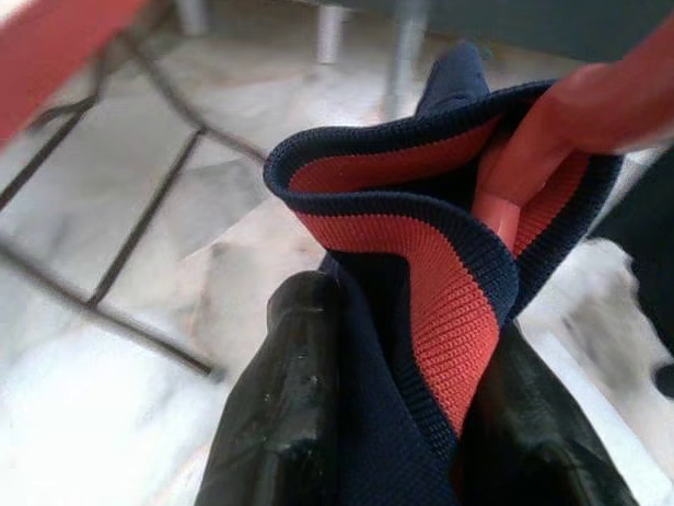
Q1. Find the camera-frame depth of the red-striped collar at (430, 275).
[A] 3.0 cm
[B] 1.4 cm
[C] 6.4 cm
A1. [C] 6.4 cm

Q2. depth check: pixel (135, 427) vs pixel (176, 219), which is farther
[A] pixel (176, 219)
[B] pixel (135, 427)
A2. [A] pixel (176, 219)

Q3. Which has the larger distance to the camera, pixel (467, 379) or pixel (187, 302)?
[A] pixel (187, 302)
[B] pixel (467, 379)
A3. [A] pixel (187, 302)

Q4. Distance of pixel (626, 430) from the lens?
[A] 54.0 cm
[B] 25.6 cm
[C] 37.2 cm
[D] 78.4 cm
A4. [D] 78.4 cm

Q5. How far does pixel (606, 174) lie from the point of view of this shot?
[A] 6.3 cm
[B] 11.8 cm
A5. [A] 6.3 cm

